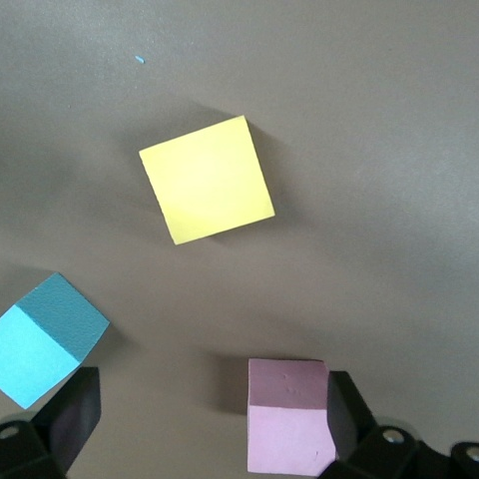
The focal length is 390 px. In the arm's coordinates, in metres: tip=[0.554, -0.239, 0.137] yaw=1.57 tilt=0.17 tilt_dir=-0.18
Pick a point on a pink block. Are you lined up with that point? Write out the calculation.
Pink block: pixel (290, 414)
Spot straight below the gripper: (230, 276)
Gap right in the picture ≈ 0.043 m
Gap up in the picture ≈ -0.083 m
Picture right, in the arm's axes = (cos(yaw), sin(yaw)) = (cos(1.57), sin(1.57)) = (0.001, 1.000)
Picture up, in the arm's axes = (-sin(yaw), cos(yaw)) = (-1.000, 0.001)
Move = gap right × picture right + gap up × picture up = 0.043 × (0.001, 1.000) + (-0.083) × (-1.000, 0.001) = (0.083, 0.043) m
Goal = tip + move = (0.554, -0.239) + (0.083, 0.043) = (0.637, -0.196) m
Length of the move = √(0.083² + 0.043²) = 0.093 m
Lined up (within 0.02 m)? 0.093 ≥ 0.02, so no
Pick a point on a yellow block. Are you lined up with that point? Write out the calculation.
Yellow block: pixel (206, 180)
Spot straight below the gripper: (230, 276)
Gap right in the picture ≈ -0.009 m
Gap up in the picture ≈ 0.081 m
Picture right, in the arm's axes = (cos(yaw), sin(yaw)) = (cos(1.57), sin(1.57)) = (0.001, 1.000)
Picture up, in the arm's axes = (-sin(yaw), cos(yaw)) = (-1.000, 0.001)
Move = gap right × picture right + gap up × picture up = -0.009 × (0.001, 1.000) + 0.081 × (-1.000, 0.001) = (-0.081, -0.009) m
Goal = tip + move = (0.554, -0.239) + (-0.081, -0.009) = (0.473, -0.248) m
Length of the move = √((-0.081)² + (-0.009)²) = 0.081 m
Lined up (within 0.02 m)? 0.081 ≥ 0.02, so no
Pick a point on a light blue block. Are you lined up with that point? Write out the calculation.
Light blue block: pixel (31, 340)
Spot straight below the gripper: (230, 276)
Gap right in the picture ≈ -0.133 m
Gap up in the picture ≈ -0.025 m
Picture right, in the arm's axes = (cos(yaw), sin(yaw)) = (cos(1.57), sin(1.57)) = (0.001, 1.000)
Picture up, in the arm's axes = (-sin(yaw), cos(yaw)) = (-1.000, 0.001)
Move = gap right × picture right + gap up × picture up = -0.133 × (0.001, 1.000) + (-0.025) × (-1.000, 0.001) = (0.025, -0.133) m
Goal = tip + move = (0.554, -0.239) + (0.025, -0.133) = (0.579, -0.372) m
Length of the move = √(0.025² + (-0.133)²) = 0.135 m
Lined up (within 0.02 m)? 0.135 ≥ 0.02, so no
